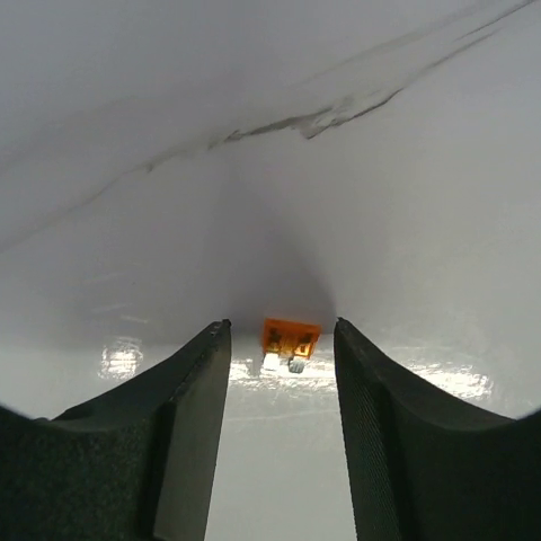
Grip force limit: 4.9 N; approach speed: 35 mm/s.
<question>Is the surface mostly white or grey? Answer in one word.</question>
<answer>Yes</answer>
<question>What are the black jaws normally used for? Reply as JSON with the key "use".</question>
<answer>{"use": "gripping objects"}</answer>
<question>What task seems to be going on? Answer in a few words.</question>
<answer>Picking up a small orange object</answer>
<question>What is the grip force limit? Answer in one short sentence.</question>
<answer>The grip force limit is 4.9 N.</answer>
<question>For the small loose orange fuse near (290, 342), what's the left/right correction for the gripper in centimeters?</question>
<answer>right 0.9 cm</answer>
